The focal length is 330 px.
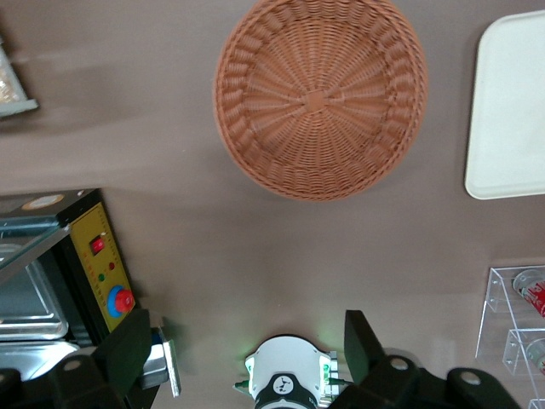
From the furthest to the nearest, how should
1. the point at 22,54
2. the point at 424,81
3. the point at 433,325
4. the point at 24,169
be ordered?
the point at 433,325 > the point at 24,169 > the point at 22,54 > the point at 424,81

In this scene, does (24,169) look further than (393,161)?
Yes

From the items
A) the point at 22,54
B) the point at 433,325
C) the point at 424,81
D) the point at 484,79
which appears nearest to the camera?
the point at 424,81

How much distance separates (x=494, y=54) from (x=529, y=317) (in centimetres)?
49.4

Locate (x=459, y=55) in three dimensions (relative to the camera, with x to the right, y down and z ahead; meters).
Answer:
(0.264, -0.219, 0.470)

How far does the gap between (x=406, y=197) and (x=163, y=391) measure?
736mm

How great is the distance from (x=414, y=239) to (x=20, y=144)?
716 millimetres

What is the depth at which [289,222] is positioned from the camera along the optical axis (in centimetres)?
59.9

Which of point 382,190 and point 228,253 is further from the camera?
point 228,253

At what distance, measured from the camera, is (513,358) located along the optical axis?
685 mm

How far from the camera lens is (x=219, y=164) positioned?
1.848ft

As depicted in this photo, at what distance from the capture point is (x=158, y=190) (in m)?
0.591

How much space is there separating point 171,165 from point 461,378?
543 mm

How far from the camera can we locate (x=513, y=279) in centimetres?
60.0

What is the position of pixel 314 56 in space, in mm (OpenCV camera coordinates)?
(57, -219, 473)

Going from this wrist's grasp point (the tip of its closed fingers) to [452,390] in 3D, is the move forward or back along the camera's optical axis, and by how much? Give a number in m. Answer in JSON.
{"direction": "back", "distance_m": 0.070}

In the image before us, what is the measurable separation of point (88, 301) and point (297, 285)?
1.219ft

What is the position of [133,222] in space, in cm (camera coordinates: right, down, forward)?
(-26.7, 2.6, 62.2)

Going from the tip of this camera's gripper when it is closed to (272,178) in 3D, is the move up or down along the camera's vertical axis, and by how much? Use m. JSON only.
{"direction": "up", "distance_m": 0.100}

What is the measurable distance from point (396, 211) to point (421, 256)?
10.6 centimetres

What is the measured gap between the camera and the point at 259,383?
633 millimetres

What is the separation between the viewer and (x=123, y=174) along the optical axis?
582 millimetres

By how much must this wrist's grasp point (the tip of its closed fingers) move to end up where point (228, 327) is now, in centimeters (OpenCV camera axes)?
(-8.8, 20.4, 54.9)

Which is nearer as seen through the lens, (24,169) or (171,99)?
(171,99)

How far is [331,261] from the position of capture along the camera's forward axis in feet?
2.053

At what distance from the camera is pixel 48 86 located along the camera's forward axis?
0.529 metres

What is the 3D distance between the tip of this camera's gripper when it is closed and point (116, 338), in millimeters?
63
